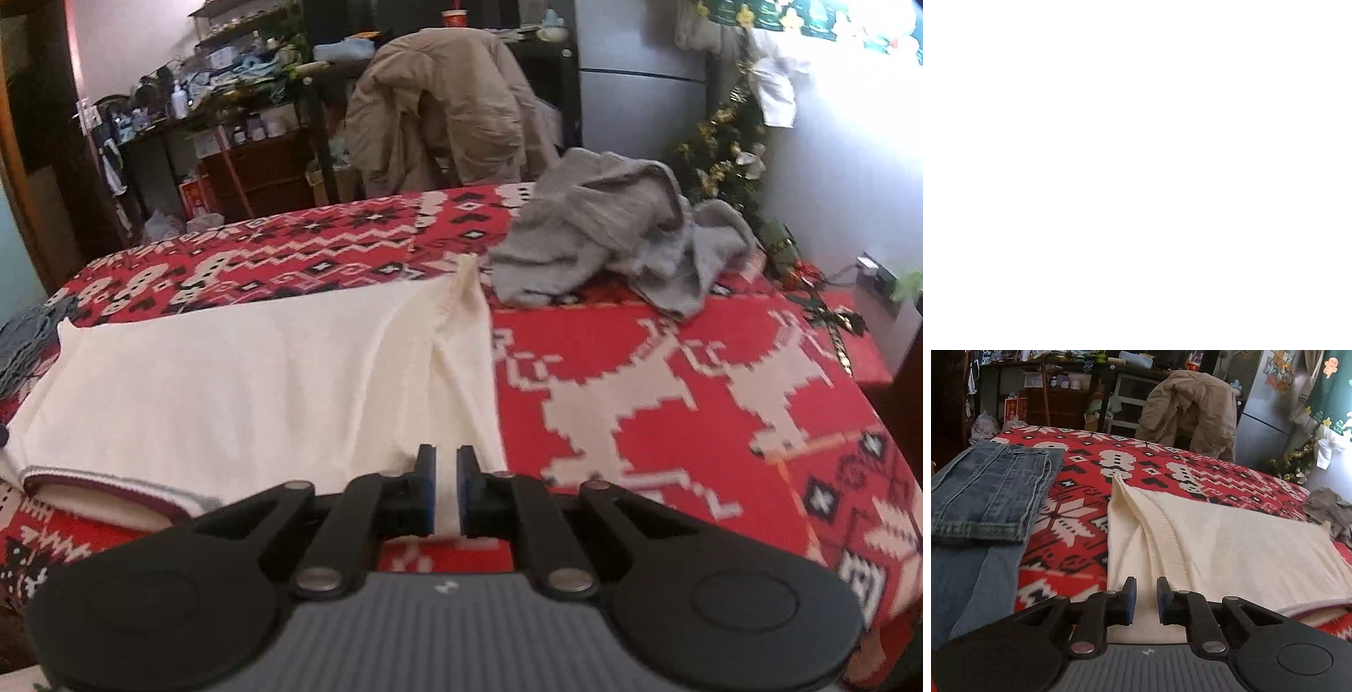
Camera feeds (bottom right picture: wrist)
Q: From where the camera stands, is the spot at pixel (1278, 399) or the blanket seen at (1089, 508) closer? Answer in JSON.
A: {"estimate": "blanket seen at (1089, 508)"}
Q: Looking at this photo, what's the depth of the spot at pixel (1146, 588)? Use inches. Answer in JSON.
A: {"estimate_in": 6.8}
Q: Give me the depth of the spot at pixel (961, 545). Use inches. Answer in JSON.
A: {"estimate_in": 5.7}
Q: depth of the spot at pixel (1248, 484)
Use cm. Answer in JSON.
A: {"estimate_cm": 47.7}
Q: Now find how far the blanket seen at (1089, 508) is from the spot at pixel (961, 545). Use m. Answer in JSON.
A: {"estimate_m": 0.151}
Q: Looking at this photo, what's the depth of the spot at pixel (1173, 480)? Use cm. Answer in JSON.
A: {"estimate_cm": 38.0}
